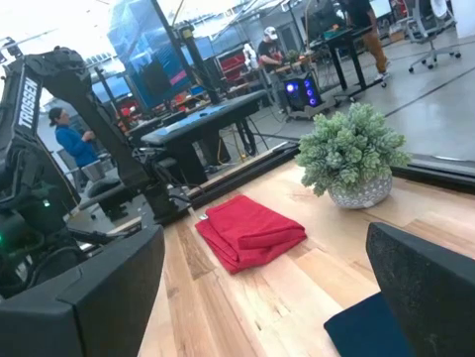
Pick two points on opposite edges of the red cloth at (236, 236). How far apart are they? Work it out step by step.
Real size ≈ 12.1 cm
Opposite edges: (214, 252), (273, 212)
Apparent size = √((273 - 214)² + (252 - 212)²) = 71 px
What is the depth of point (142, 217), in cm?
80.9
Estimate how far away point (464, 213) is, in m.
0.376
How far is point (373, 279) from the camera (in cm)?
34.3
